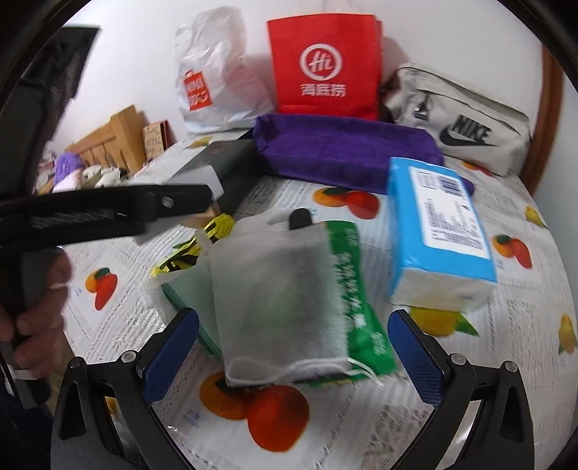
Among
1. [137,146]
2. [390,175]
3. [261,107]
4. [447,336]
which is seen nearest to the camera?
[447,336]

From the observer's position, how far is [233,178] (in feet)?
0.806

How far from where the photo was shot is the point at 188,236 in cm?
25.1

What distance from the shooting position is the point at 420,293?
15.0 cm

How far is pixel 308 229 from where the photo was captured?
6.43 inches

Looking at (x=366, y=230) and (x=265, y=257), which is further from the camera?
(x=366, y=230)

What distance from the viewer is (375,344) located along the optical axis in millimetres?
122

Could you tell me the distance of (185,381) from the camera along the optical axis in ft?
0.460

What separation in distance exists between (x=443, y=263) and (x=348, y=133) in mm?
361

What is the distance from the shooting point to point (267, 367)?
0.401 ft

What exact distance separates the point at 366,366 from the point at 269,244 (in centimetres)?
10.9

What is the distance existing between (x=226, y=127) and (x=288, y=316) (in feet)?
1.615

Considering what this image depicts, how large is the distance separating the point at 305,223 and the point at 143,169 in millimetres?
468

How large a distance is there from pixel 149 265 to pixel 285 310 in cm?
18.4

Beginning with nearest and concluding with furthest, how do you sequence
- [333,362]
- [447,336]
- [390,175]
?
[333,362], [447,336], [390,175]

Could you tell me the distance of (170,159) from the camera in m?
0.426

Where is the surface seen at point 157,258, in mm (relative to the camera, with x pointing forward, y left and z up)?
(228, 161, -15)

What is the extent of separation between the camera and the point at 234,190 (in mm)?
252

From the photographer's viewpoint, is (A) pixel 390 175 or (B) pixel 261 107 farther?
(B) pixel 261 107

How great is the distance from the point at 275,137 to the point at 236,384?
16.74 inches

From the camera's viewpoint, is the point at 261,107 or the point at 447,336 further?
the point at 261,107

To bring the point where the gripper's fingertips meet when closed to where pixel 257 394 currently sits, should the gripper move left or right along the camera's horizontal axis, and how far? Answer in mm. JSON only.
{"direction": "left", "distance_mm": 28}

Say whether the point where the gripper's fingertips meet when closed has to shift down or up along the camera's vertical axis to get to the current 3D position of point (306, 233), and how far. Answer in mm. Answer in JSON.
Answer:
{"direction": "up", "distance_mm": 46}

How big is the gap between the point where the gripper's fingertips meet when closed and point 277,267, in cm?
3.8

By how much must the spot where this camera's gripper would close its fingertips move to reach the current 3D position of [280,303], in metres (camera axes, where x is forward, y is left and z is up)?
(0.017, 0.010, -0.002)

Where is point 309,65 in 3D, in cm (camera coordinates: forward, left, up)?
(34.9, -3.3, 37.4)

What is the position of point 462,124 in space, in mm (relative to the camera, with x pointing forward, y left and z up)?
(291, -330, 236)
